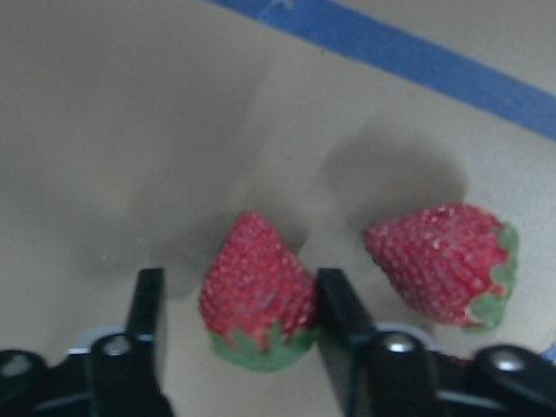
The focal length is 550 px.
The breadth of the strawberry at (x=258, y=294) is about 1.2 in.
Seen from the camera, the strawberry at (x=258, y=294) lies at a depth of 5.2 in.
